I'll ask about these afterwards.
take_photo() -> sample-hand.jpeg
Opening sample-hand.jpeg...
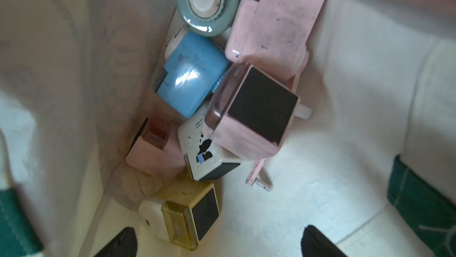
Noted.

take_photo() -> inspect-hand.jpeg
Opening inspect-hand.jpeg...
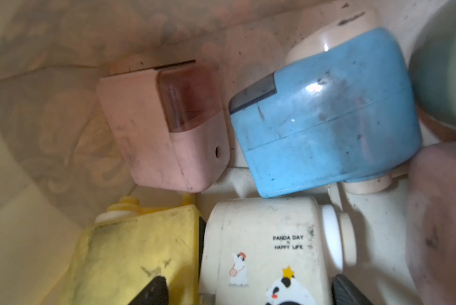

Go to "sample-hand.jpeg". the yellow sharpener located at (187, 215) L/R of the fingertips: left
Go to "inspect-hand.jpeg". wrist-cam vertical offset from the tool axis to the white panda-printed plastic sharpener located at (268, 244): 0.5 inches up
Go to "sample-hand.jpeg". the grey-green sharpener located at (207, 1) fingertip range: 6.0 inches
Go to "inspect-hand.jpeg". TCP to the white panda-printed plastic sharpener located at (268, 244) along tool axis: 0.5 inches
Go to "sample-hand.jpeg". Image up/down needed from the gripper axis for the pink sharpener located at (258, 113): up
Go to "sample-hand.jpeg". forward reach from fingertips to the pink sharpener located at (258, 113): 2.6 inches
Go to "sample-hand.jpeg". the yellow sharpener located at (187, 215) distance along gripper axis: 3.0 inches
